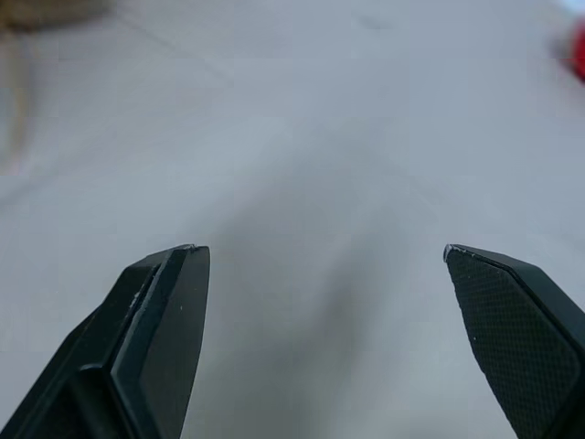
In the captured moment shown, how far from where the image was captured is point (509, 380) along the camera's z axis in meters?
0.073

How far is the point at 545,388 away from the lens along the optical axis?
0.063 meters

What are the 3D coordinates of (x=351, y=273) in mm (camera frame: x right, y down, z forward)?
(31, 26, 178)

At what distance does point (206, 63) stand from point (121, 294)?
0.221 meters

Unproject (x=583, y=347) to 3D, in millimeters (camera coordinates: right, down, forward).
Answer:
(47, 20, 57)

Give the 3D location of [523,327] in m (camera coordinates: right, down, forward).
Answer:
(0.045, 0.021, 0.069)

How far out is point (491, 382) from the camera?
80 mm

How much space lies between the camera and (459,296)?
0.314 ft

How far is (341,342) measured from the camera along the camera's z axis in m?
0.153

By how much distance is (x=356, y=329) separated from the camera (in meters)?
0.158

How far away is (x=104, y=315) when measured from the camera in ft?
0.204

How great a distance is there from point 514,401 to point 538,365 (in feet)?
0.041

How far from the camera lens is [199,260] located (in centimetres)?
9.2

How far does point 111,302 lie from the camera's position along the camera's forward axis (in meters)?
0.065
